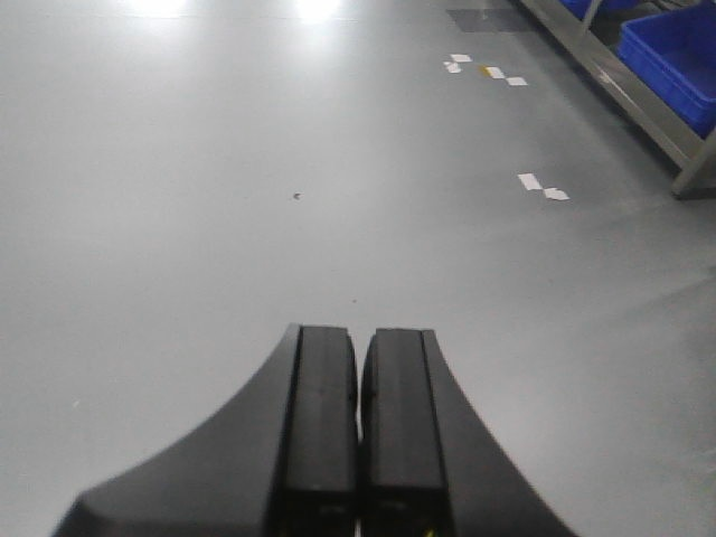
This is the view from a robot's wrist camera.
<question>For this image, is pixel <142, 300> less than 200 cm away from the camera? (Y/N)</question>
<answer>Y</answer>
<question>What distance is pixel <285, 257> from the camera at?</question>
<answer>113.0 cm</answer>
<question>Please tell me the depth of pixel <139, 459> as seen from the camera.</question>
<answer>111.9 cm</answer>
